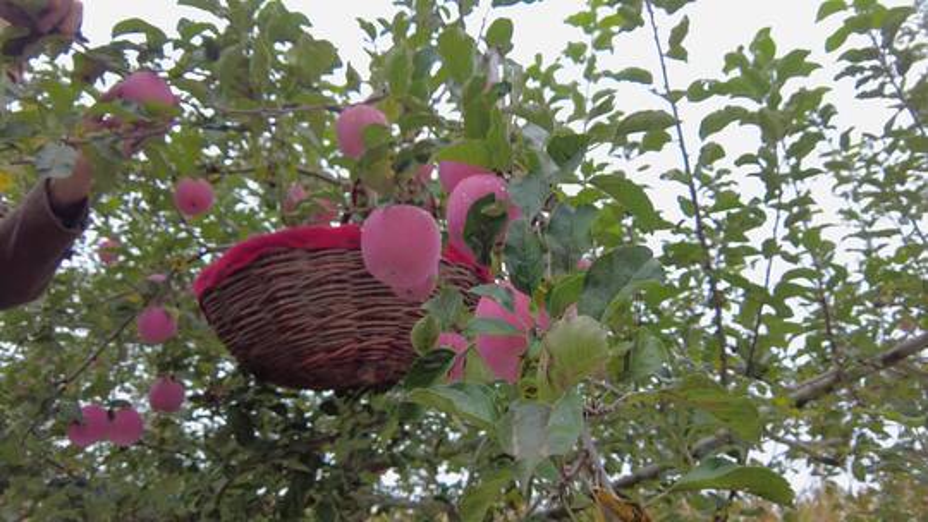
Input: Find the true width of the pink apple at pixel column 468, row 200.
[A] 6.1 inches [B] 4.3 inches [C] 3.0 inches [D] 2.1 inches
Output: C
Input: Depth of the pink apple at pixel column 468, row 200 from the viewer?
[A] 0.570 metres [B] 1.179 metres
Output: B
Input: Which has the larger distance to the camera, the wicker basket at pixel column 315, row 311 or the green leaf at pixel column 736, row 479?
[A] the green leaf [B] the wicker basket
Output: B
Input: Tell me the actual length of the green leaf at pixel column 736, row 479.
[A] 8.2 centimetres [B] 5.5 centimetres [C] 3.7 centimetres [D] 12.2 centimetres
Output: A
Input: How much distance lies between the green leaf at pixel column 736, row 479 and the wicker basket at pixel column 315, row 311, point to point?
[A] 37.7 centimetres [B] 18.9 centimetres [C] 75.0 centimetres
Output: C
